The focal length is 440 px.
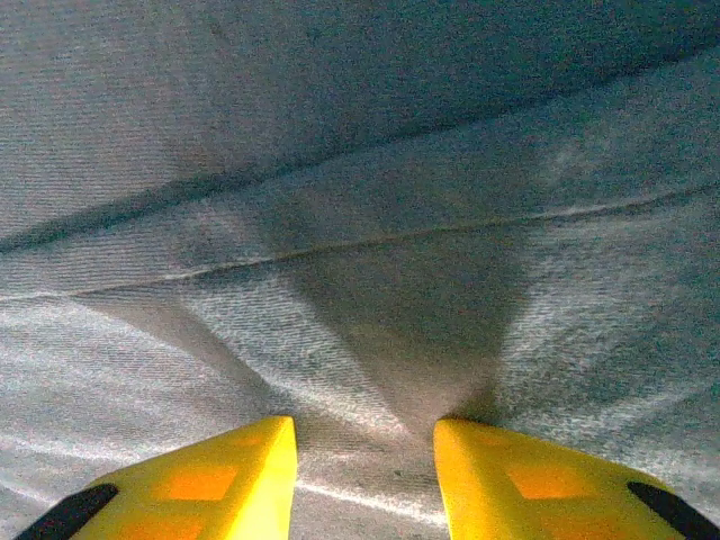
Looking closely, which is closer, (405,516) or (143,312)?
(143,312)

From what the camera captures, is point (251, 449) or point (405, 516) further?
point (405, 516)

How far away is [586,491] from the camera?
0.06 m

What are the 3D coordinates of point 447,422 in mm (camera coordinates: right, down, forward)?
(17, 29, 87)

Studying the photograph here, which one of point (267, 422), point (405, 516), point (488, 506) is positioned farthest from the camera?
point (405, 516)

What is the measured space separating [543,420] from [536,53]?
64mm

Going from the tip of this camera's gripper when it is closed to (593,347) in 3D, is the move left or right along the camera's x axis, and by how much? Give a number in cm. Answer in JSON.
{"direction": "right", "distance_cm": 3.7}

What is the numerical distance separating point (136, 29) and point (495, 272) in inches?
2.45

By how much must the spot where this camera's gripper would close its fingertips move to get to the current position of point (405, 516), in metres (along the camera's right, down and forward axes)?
(0.010, 0.028, 0.020)

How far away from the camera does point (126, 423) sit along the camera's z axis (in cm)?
11.8

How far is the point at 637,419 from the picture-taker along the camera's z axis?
7.8 cm

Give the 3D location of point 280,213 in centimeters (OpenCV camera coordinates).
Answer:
(-1.3, -1.0, 7.1)

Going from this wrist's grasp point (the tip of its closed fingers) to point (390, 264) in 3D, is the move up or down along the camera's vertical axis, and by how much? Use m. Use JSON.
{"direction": "up", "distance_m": 0.036}

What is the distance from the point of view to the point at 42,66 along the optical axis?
0.07m

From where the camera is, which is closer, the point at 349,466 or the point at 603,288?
the point at 603,288

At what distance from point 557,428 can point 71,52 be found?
0.10m

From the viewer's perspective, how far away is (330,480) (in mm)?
111

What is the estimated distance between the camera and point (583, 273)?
0.07 meters

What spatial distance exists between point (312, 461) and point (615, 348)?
7.4cm

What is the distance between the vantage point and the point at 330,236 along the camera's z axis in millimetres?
72

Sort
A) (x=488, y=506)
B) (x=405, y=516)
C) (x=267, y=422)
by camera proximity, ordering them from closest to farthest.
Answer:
(x=488, y=506) → (x=267, y=422) → (x=405, y=516)

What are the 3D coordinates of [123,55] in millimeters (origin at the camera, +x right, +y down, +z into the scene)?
(-34, -31, 62)

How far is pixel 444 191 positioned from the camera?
2.48 inches

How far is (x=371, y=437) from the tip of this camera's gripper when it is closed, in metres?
0.005

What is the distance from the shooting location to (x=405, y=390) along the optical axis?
0.286 feet
